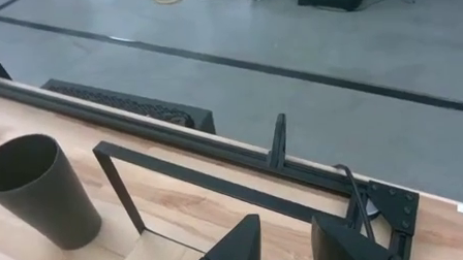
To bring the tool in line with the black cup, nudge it left.
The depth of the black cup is 31.1 centimeters.
